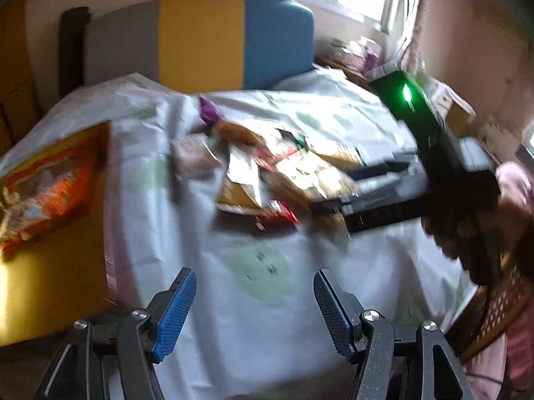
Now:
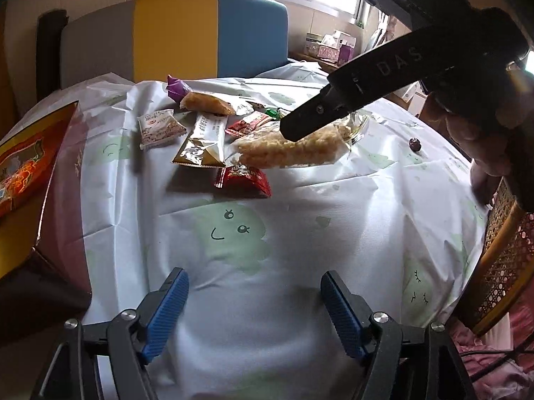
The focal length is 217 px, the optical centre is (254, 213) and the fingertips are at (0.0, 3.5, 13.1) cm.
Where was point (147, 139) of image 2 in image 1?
[184, 170]
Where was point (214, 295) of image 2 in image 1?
[246, 324]
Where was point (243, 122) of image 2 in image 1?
[272, 153]
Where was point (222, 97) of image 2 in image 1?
[252, 125]
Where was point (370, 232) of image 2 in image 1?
[376, 270]
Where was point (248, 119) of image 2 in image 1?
[277, 150]
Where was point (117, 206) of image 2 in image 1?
[162, 240]
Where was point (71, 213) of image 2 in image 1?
[118, 243]
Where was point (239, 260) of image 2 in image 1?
[267, 296]
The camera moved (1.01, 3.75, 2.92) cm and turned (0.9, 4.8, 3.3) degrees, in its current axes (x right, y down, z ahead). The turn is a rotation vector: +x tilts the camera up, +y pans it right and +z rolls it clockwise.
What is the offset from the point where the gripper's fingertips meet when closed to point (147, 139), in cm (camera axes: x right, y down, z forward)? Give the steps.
Same point in image 1: (184, 170)
Lens distortion: too large to triangulate
Estimated depth ≈ 19.3 cm
Right of the camera ≈ -10.9 cm
Down from the camera ≈ -7.5 cm
Offset = (right, down, depth) − fingertips = (-10.9, -7.5, 19.3) − (0.0, 3.5, 13.1) = (-10.9, -11.0, 6.2) cm
Between the fingers? no
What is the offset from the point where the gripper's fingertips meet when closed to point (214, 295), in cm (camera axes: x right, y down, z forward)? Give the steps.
Same point in image 1: (246, 324)
Lens distortion: too large to triangulate
Estimated depth ≈ 11.1 cm
Right of the camera ≈ -2.1 cm
Down from the camera ≈ 4.5 cm
Offset = (right, down, depth) − fingertips = (-2.1, 4.5, 11.1) − (0.0, 3.5, 13.1) = (-2.1, 1.0, -2.0) cm
Between the fingers? maybe
